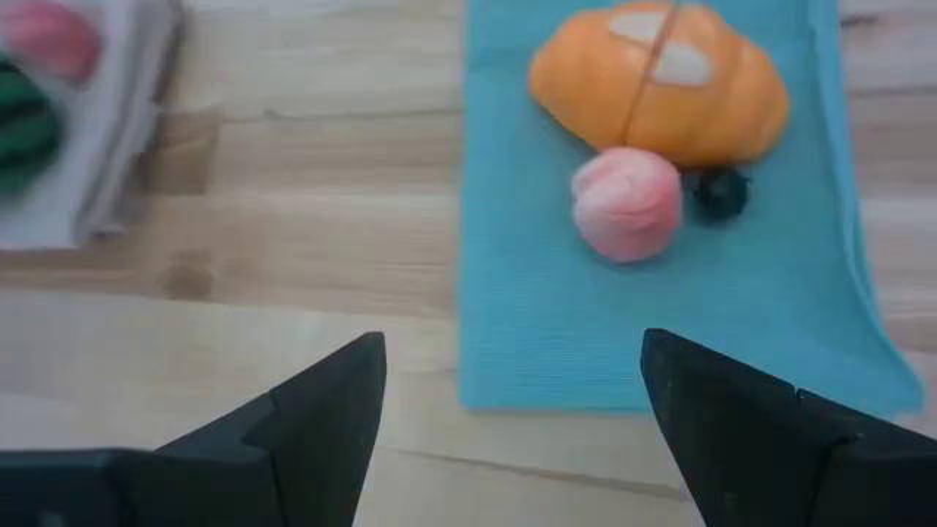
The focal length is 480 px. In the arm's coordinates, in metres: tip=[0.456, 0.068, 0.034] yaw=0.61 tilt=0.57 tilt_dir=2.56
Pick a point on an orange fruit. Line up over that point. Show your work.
Orange fruit: pixel (661, 81)
Going straight down, the gripper lands at: (530, 347)
Offset right in the picture ≈ 0.037 m
Offset up in the picture ≈ 0.067 m
Picture right, in the arm's axes = (cos(yaw), sin(yaw)) = (cos(0.61), sin(0.61)) = (0.820, 0.573)
Picture up, in the arm's axes = (-sin(yaw), cos(yaw)) = (-0.573, 0.820)
Move = offset right × picture right + offset up × picture up = 0.037 × (0.820, 0.573) + 0.067 × (-0.573, 0.820) = (-0.008, 0.076) m
New position = tip + move = (0.456, 0.068) + (-0.008, 0.076) = (0.448, 0.144) m
Length of the move = √((-0.008)² + 0.076²) = 0.076 m
Lined up before moving (within 0.02 m)? 0.076 ≥ 0.02, so no
